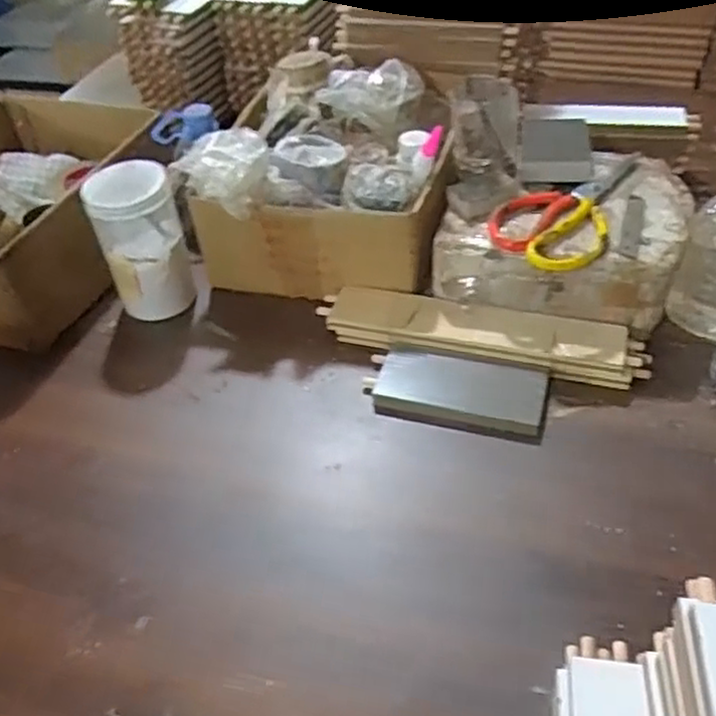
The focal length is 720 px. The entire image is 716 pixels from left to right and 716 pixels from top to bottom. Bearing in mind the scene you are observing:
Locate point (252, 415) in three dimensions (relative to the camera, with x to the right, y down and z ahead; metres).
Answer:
(-0.097, 0.053, 0.669)

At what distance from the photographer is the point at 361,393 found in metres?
0.687

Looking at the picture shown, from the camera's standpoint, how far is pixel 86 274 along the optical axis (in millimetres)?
781

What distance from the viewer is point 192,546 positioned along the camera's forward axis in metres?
0.580

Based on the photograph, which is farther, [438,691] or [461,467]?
[461,467]

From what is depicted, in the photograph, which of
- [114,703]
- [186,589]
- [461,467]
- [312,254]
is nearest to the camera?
[114,703]

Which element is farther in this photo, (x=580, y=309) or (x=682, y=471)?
(x=580, y=309)

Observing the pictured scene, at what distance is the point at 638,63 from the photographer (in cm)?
172.6

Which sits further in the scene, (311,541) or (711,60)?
(711,60)

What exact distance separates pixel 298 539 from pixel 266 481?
0.195 ft

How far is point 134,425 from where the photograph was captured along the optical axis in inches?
26.59

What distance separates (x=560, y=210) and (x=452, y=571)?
1.170 ft

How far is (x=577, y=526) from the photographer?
22.98 inches

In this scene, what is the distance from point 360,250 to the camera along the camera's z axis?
73.3cm

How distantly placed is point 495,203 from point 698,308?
0.217 metres

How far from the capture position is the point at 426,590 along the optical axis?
0.559m

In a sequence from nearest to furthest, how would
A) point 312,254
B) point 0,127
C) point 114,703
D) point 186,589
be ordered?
point 114,703 → point 186,589 → point 312,254 → point 0,127

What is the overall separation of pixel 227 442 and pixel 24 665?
0.228m

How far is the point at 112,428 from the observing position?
2.218 feet

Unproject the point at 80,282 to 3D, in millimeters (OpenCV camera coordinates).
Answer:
(-297, -81, 776)

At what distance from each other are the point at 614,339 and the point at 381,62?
1.400 feet

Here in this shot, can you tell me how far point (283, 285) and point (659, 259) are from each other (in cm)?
37.5

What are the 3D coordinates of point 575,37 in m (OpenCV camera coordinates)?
(0.514, -0.756, 1.711)
